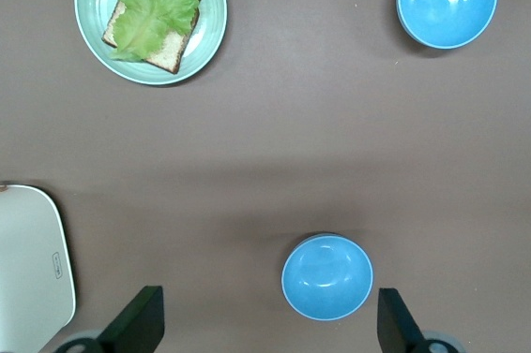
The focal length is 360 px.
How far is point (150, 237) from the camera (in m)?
0.560
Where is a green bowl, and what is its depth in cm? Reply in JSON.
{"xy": [96, 0], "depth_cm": 48.8}
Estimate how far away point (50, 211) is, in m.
0.521
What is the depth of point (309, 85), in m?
0.529
